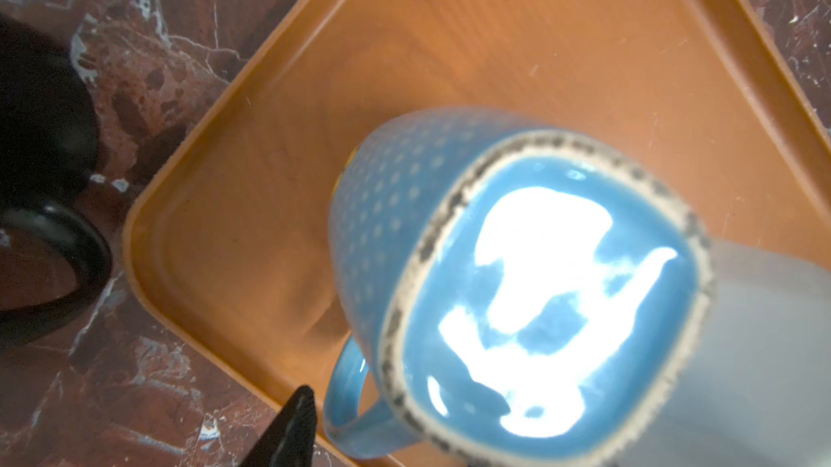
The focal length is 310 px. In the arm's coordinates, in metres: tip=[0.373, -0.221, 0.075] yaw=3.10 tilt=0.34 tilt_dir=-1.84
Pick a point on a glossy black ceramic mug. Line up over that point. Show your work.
Glossy black ceramic mug: pixel (21, 118)
Spot straight below the gripper: (376, 315)
Error right in the image ≈ -0.120 m
Error up in the image ≈ 0.082 m
Image right, in the arm's axes = (cos(yaw), sin(yaw)) = (cos(3.10), sin(3.10)) = (-0.999, 0.042)
Image up, in the arm's axes = (-sin(yaw), cos(yaw)) = (-0.042, -0.999)
Move = error right × image right + error up × image up = -0.120 × (-0.999, 0.042) + 0.082 × (-0.042, -0.999) = (0.116, -0.087) m
Target = tip + move = (0.373, -0.221) + (0.116, -0.087) = (0.489, -0.308) m
Length of the move = √(0.116² + (-0.087)²) = 0.145 m
Lined up before the move (within 0.02 m)? 0.145 ≥ 0.02, so no
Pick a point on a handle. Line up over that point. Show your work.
Handle: pixel (58, 223)
Spot straight below the gripper: (376, 315)
Error right in the image ≈ -0.123 m
Error up in the image ≈ 0.048 m
Image right, in the arm's axes = (cos(yaw), sin(yaw)) = (cos(3.10), sin(3.10)) = (-0.999, 0.042)
Image up, in the arm's axes = (-sin(yaw), cos(yaw)) = (-0.042, -0.999)
Move = error right × image right + error up × image up = -0.123 × (-0.999, 0.042) + 0.048 × (-0.042, -0.999) = (0.121, -0.053) m
Target = tip + move = (0.373, -0.221) + (0.121, -0.053) = (0.494, -0.274) m
Length of the move = √(0.121² + (-0.053)²) = 0.132 m
Lined up before the move (within 0.02 m)? 0.132 ≥ 0.02, so no
